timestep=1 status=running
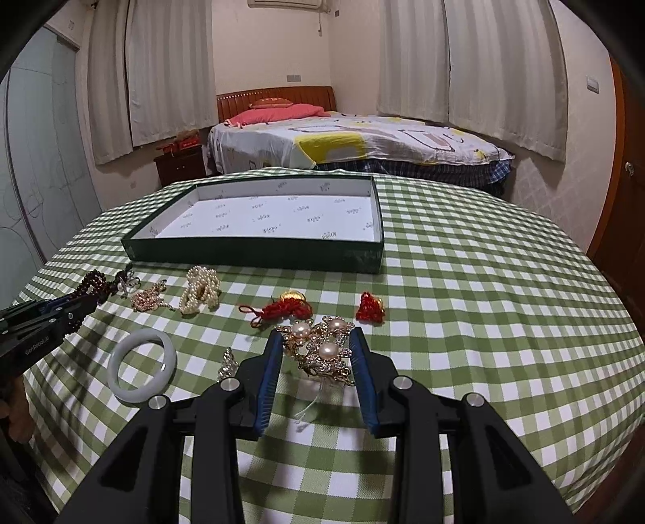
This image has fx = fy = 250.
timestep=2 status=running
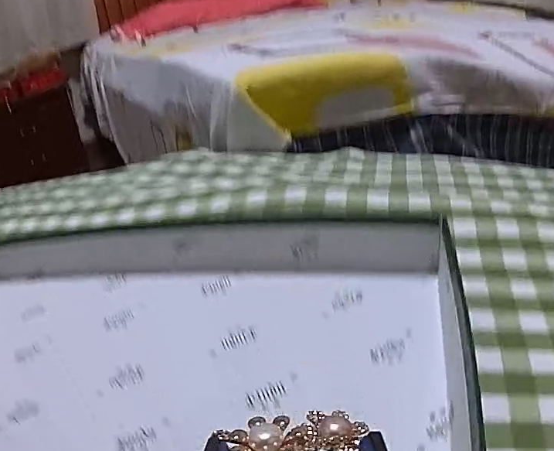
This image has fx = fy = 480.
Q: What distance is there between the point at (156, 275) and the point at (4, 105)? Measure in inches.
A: about 80.4 inches
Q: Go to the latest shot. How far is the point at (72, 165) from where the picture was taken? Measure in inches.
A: about 83.6 inches
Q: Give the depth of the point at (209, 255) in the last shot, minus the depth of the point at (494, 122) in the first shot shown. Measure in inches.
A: -28.5 inches
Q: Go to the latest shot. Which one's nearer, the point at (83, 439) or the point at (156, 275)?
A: the point at (83, 439)
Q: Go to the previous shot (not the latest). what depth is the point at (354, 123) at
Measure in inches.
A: about 41.8 inches
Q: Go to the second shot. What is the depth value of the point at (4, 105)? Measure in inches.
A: about 73.3 inches
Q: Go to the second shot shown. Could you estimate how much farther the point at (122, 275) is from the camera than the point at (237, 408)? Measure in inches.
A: about 4.4 inches
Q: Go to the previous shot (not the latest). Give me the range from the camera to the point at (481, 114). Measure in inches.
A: about 42.0 inches
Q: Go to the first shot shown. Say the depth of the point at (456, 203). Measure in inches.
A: about 14.8 inches
